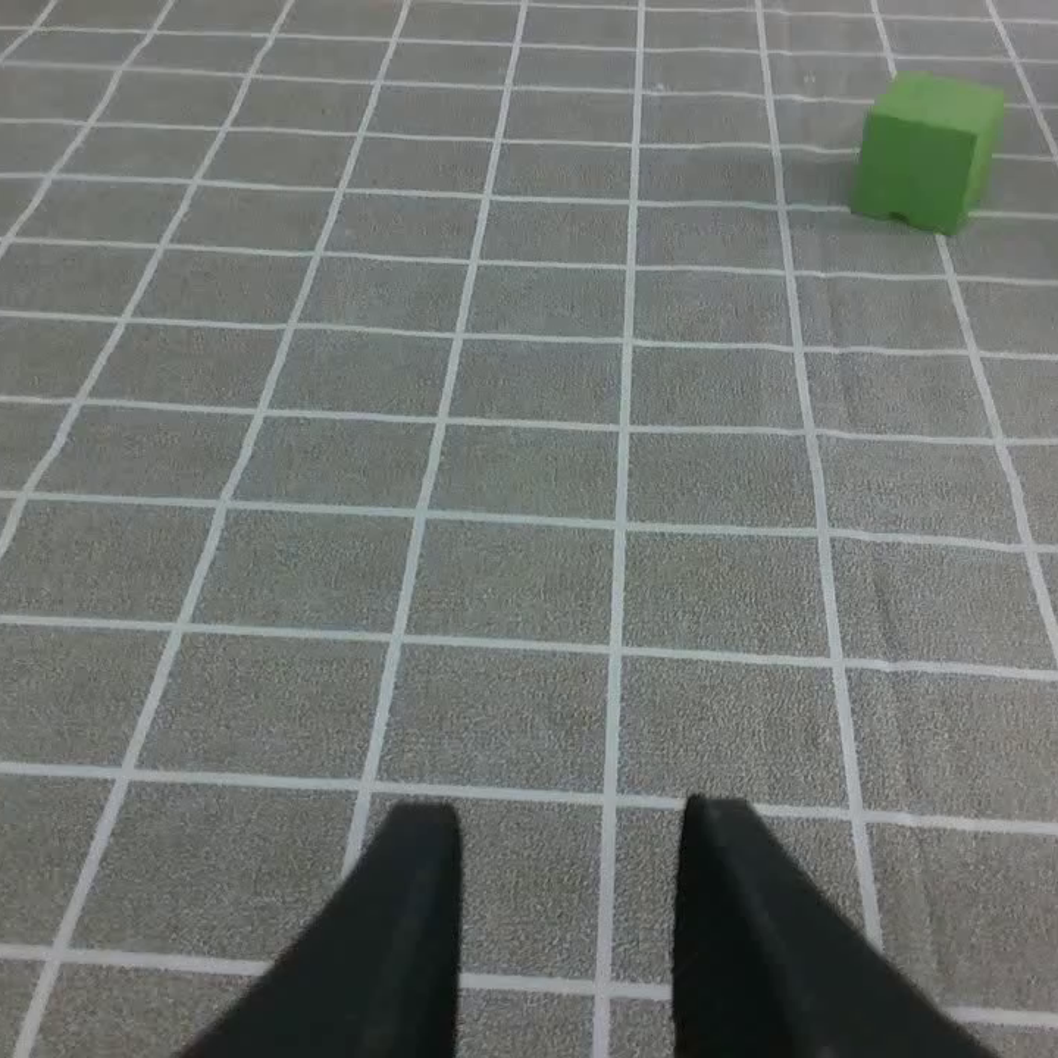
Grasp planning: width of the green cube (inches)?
1.6 in.
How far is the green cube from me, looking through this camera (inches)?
16.4 in.
